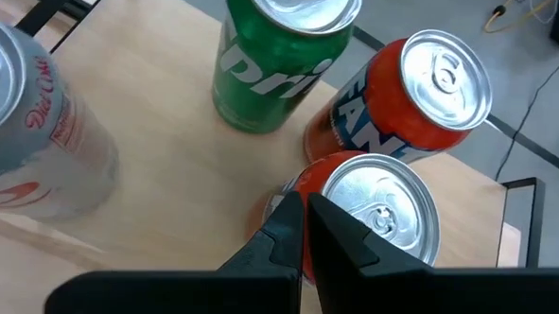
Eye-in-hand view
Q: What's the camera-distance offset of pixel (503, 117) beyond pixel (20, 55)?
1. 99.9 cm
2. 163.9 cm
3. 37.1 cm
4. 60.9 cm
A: 2
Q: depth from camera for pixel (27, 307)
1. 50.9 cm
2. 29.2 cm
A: 2
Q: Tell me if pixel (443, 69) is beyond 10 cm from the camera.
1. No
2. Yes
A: 2
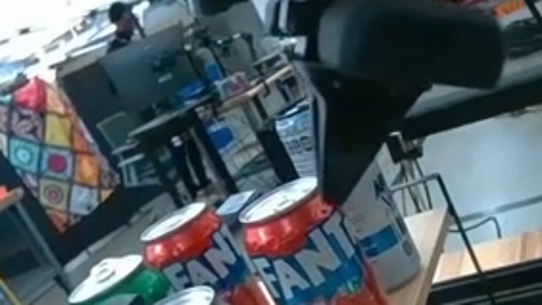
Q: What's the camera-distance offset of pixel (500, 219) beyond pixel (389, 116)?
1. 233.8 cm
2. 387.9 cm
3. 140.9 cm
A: 1
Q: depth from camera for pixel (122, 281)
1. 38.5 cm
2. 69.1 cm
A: 1
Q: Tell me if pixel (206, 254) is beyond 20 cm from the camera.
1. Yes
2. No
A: 1
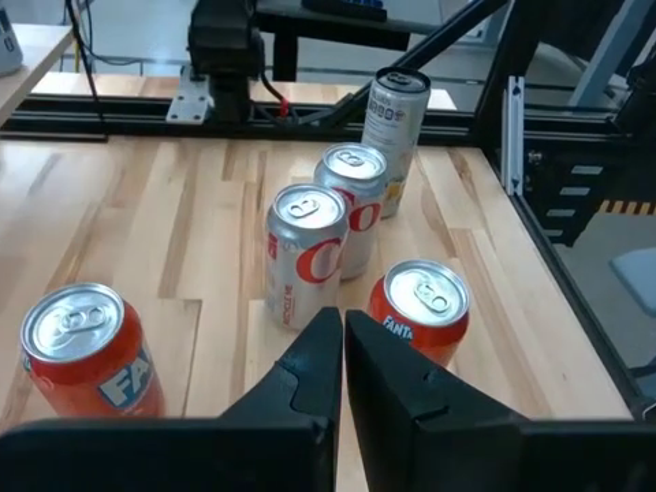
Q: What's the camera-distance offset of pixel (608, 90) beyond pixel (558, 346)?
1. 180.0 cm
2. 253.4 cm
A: 1
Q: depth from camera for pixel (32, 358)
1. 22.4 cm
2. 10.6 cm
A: 1
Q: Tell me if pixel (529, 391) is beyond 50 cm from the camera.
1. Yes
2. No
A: 2
